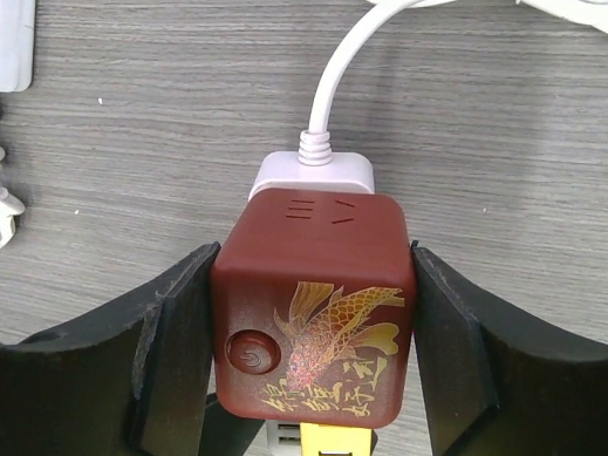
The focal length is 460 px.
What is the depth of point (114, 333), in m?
0.075
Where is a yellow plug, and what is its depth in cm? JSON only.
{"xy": [332, 449], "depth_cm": 16.4}
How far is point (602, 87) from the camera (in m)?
0.194
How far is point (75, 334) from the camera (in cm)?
7.5
